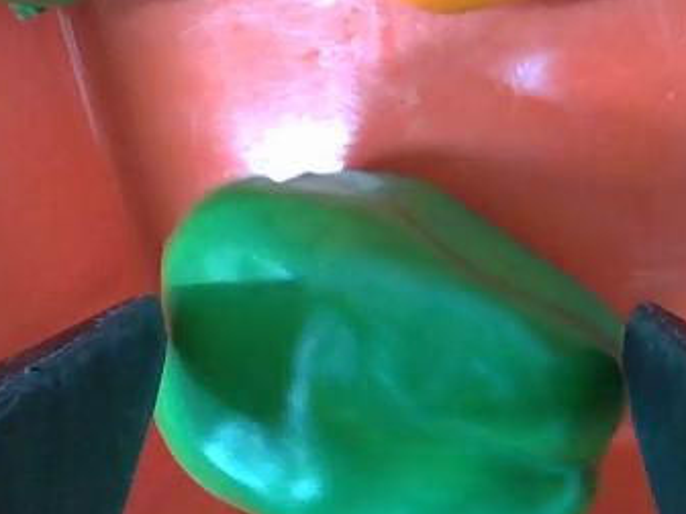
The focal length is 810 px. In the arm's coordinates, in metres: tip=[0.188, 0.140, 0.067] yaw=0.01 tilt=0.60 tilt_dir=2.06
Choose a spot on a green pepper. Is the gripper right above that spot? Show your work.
Green pepper: pixel (388, 378)
Spot straight below the gripper: (387, 321)
Offset right in the picture ≈ 0.007 m
Offset up in the picture ≈ -0.001 m
Picture right, in the arm's axes = (cos(yaw), sin(yaw)) = (cos(0.01), sin(0.01)) = (1.000, 0.010)
Picture up, in the arm's axes = (-sin(yaw), cos(yaw)) = (-0.010, 1.000)
Move = offset right * picture right + offset up * picture up = 0.007 * (1.000, 0.010) + (-0.001) * (-0.010, 1.000) = (0.007, -0.001) m
Goal = tip + move = (0.188, 0.140) + (0.007, -0.001) = (0.195, 0.139) m
Length of the move = sqrt(0.007^2 + (-0.001)^2) = 0.007 m
Lined up (within 0.02 m)? 0.007 < 0.02, so yes
